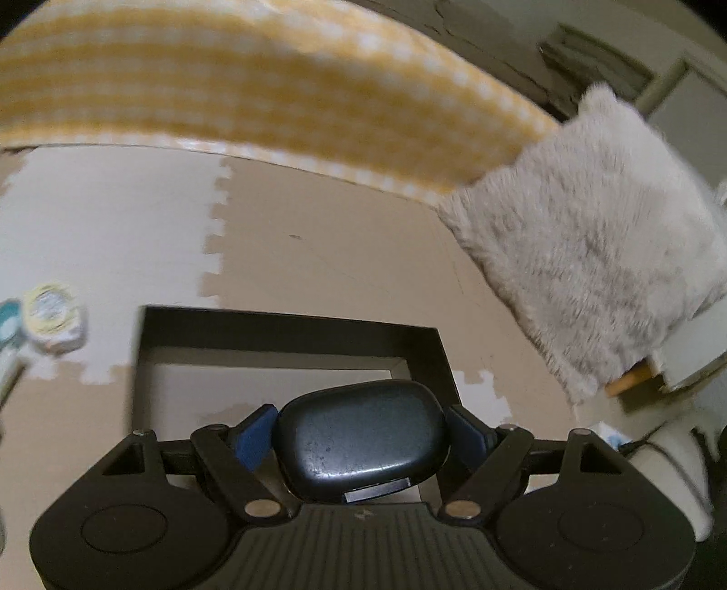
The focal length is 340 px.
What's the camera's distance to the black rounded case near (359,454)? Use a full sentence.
The estimated depth of the black rounded case near (359,454) from the camera is 12.4 centimeters.

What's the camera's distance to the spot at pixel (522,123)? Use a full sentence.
The estimated depth of the spot at pixel (522,123) from the camera is 36.1 centimeters.

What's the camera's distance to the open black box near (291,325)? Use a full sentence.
The estimated depth of the open black box near (291,325) from the camera is 20.5 centimeters.

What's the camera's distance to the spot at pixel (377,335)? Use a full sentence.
The estimated depth of the spot at pixel (377,335) from the camera is 23.7 centimeters.

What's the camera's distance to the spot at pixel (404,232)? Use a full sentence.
The estimated depth of the spot at pixel (404,232) from the camera is 42.5 centimeters.

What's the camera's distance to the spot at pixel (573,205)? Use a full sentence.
The estimated depth of the spot at pixel (573,205) from the camera is 34.7 centimeters.

